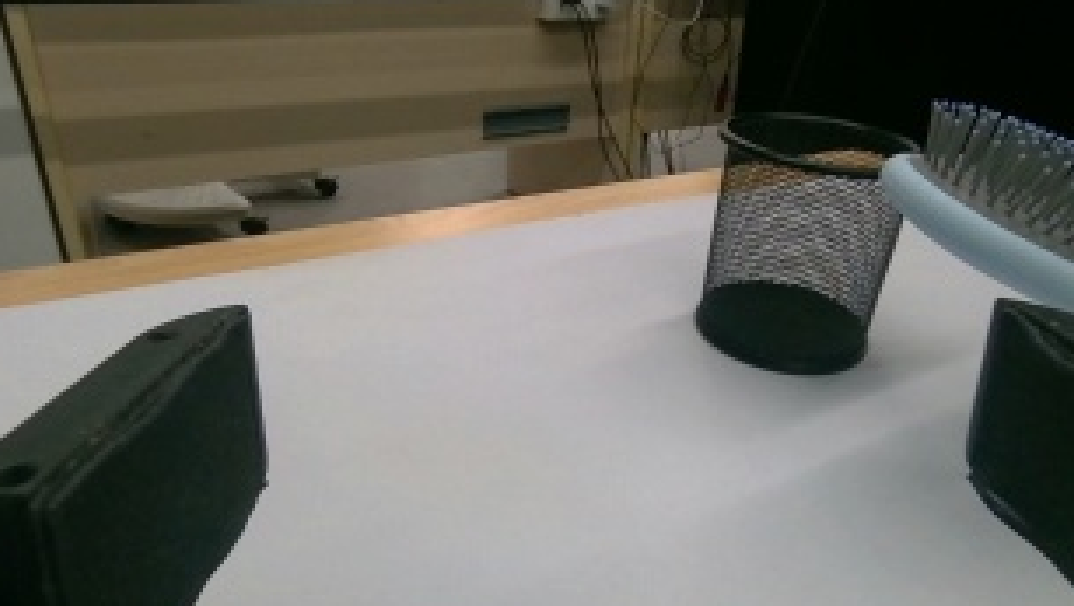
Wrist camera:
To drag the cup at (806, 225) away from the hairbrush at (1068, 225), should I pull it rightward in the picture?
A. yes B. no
B. no
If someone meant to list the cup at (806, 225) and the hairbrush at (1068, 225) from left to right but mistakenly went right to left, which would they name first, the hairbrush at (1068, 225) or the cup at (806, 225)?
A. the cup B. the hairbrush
B. the hairbrush
